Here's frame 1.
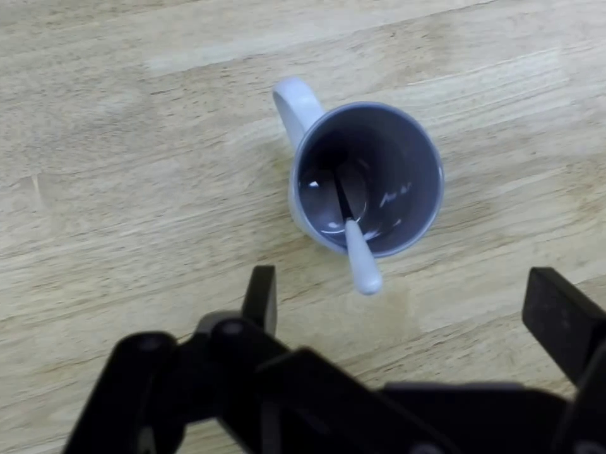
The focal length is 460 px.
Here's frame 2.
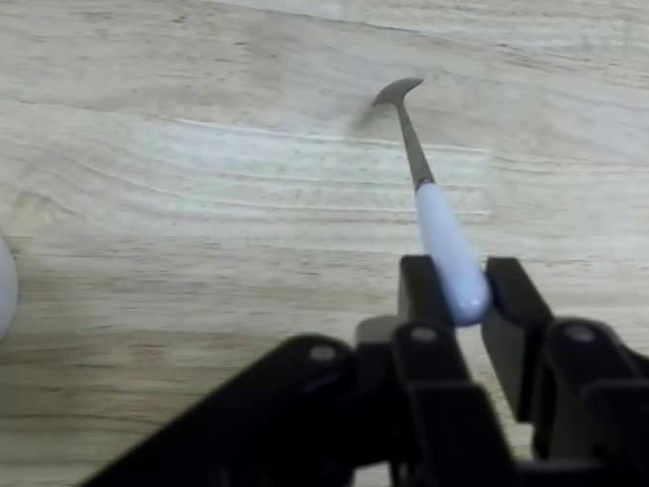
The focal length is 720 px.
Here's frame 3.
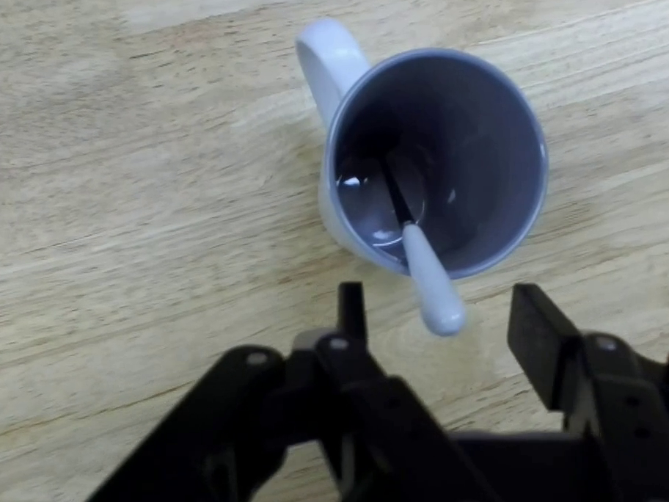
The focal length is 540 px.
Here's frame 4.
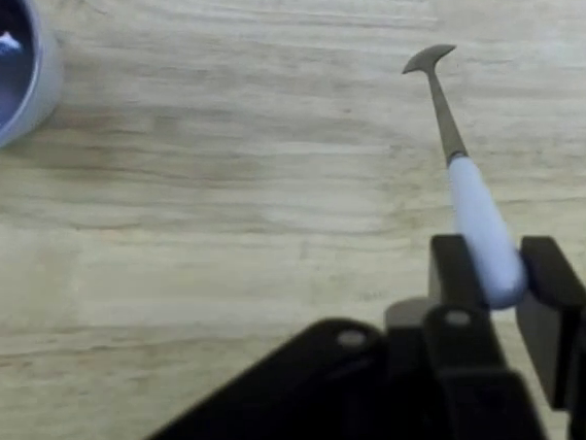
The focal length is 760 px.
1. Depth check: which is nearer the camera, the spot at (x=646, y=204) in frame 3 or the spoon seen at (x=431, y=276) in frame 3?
Checking the spot at (x=646, y=204) in frame 3 against the spoon seen at (x=431, y=276) in frame 3, the one with less depth is the spoon seen at (x=431, y=276) in frame 3.
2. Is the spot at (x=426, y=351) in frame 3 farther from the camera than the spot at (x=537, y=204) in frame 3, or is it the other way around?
Between the spot at (x=426, y=351) in frame 3 and the spot at (x=537, y=204) in frame 3, the more distant from the lens is the spot at (x=426, y=351) in frame 3.
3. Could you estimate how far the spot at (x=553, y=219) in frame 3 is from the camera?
The estimated depth of the spot at (x=553, y=219) in frame 3 from the camera is 33.4 cm.
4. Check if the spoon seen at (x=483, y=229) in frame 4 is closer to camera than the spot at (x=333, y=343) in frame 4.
nope
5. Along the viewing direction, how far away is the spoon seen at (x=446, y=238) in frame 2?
In camera coordinates, the spoon seen at (x=446, y=238) in frame 2 has a depth of 17.9 cm.
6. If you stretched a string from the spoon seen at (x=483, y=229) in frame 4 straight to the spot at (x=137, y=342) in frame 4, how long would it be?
The distance separating the spoon seen at (x=483, y=229) in frame 4 and the spot at (x=137, y=342) in frame 4 is roughly 28.5 cm.
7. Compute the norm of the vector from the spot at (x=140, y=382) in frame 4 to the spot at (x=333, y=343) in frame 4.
The Euclidean distance from the spot at (x=140, y=382) in frame 4 to the spot at (x=333, y=343) in frame 4 measures 32.1 cm.
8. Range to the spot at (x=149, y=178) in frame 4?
The camera is separated from the spot at (x=149, y=178) in frame 4 by 40.7 cm.
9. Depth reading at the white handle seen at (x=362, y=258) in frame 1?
Along the camera's viewing axis, the white handle seen at (x=362, y=258) in frame 1 is 22.1 cm out.
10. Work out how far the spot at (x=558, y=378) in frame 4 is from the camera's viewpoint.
The range from the camera to the spot at (x=558, y=378) in frame 4 is 13.7 cm.
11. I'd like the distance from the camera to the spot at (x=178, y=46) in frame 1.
Along the camera's viewing axis, the spot at (x=178, y=46) in frame 1 is 36.3 cm out.
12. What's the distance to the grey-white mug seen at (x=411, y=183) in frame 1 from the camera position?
By my estimate, the grey-white mug seen at (x=411, y=183) in frame 1 is 28.1 cm from the camera.
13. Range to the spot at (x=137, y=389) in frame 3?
By my estimate, the spot at (x=137, y=389) in frame 3 is 30.7 cm from the camera.
